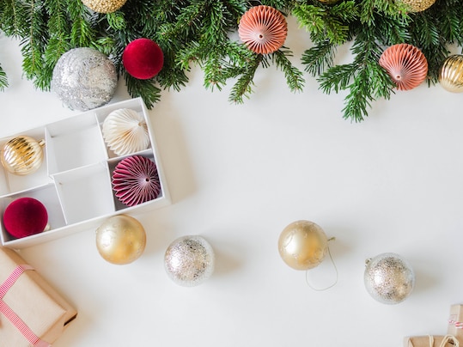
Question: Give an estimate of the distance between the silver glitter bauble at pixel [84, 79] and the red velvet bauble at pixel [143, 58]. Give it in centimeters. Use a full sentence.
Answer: A string stretched from the silver glitter bauble at pixel [84, 79] to the red velvet bauble at pixel [143, 58] would measure 7.4 cm.

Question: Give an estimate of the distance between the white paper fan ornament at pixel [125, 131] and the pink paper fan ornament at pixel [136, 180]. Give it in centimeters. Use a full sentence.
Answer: A string stretched from the white paper fan ornament at pixel [125, 131] to the pink paper fan ornament at pixel [136, 180] would measure 6.1 cm.

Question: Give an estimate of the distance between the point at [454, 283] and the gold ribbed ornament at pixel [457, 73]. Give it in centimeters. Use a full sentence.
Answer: A string stretched from the point at [454, 283] to the gold ribbed ornament at pixel [457, 73] would measure 26.3 cm.

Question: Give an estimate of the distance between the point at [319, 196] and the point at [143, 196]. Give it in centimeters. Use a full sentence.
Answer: A string stretched from the point at [319, 196] to the point at [143, 196] would measure 22.2 cm.

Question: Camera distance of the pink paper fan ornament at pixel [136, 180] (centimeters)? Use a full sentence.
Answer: The distance from the camera to the pink paper fan ornament at pixel [136, 180] is 101.5 cm.

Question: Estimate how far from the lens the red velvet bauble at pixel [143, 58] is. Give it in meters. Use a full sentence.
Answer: In camera coordinates, the red velvet bauble at pixel [143, 58] has a depth of 1.026 m.

